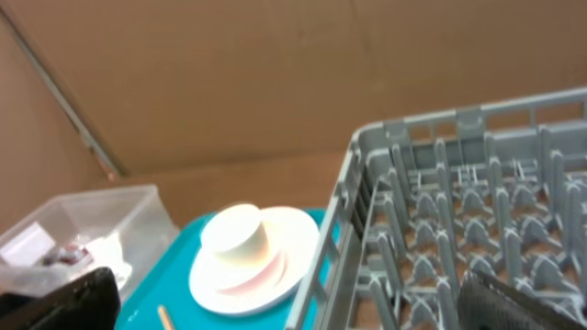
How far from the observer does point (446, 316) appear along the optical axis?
28.3 cm

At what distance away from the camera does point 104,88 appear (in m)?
0.854

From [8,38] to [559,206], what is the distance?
1135 millimetres

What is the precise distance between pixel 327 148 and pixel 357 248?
12.76 inches

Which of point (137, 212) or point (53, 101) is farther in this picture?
point (53, 101)

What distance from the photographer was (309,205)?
578 mm

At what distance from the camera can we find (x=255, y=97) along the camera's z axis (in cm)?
70.8

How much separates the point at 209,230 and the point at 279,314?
0.129 m

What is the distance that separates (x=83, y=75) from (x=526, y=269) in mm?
952

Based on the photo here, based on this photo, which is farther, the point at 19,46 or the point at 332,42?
the point at 19,46

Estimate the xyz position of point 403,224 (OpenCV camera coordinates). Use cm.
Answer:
(13.6, 7.4, 44.7)

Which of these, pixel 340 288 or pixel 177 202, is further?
pixel 177 202

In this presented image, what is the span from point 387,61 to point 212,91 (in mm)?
363

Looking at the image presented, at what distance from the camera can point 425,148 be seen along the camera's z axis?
1.641 ft

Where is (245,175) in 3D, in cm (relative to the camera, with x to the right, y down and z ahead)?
(-10.2, 2.3, 75.3)

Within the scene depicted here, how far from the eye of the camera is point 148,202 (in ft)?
1.827

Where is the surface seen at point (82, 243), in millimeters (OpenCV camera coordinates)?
(-439, 165, 732)

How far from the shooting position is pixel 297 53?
62.2cm

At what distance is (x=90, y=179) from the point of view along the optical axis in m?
1.021

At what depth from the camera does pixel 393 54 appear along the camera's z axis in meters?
0.565

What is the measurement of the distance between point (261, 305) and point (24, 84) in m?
0.870

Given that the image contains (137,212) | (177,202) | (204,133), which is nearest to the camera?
(137,212)

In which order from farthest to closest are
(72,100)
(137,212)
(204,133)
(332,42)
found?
(72,100) > (204,133) > (332,42) > (137,212)
